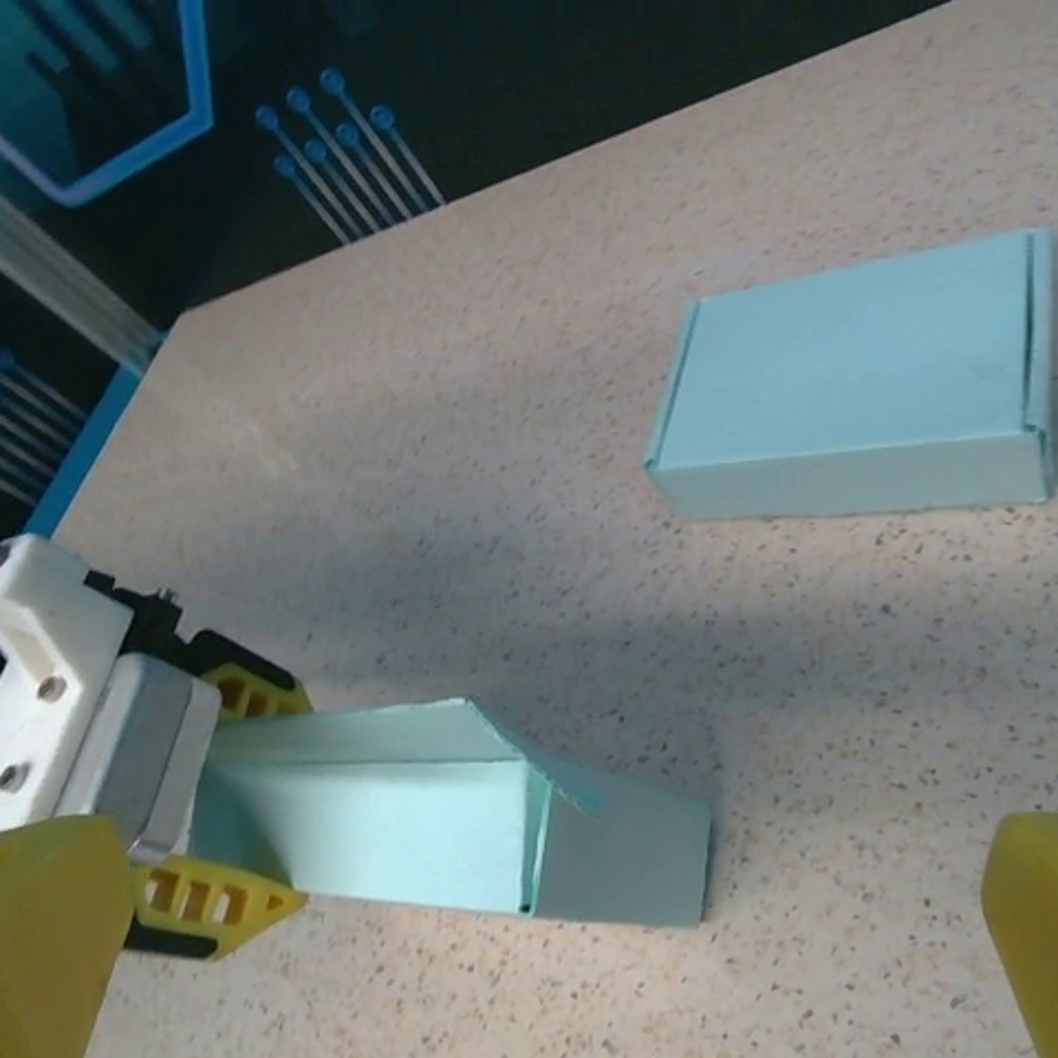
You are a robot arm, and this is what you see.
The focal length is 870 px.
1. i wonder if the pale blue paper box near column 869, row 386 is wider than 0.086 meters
Yes
